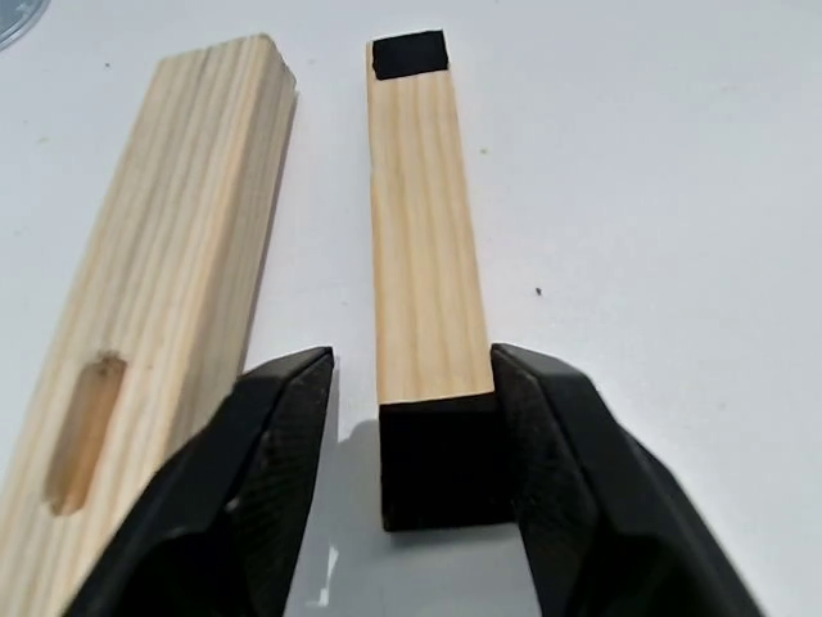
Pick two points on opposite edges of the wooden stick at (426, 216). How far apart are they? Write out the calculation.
Physical size: about 2.5 cm
Edges: (373, 223), (469, 211)
Size in the image = sqrt((469 - 373)^2 + (223 - 211)^2) = 97 px
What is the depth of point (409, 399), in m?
0.086
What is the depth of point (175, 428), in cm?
7.7
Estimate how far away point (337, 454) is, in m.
0.091
